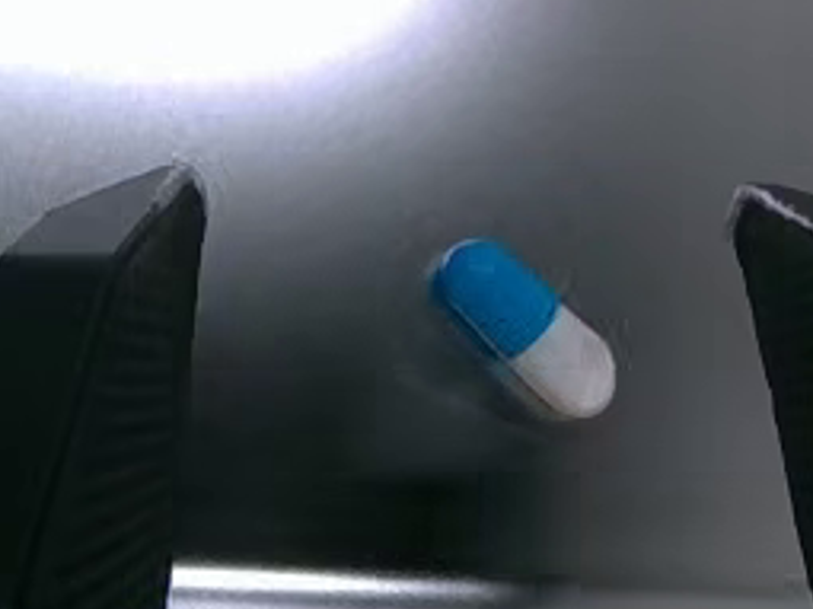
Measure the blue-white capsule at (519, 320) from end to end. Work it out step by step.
Actual size ≈ 2.1 cm
Opposite edges: (450, 251), (603, 404)
Apparent size = sqrt((603 - 450)^2 + (404 - 251)^2) = 216 px
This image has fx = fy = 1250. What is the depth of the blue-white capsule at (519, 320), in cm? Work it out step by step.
Depth = focal length * actual size / apparent size = 1250 * 2.1 / 216 = 12.2 cm
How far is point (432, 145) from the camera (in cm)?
12.8
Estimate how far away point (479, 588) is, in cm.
11.7
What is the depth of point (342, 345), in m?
0.121
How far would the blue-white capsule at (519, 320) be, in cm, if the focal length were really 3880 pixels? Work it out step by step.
Depth = focal length * actual size / apparent size = 3880 * 2.1 / 216 = 37.7 cm
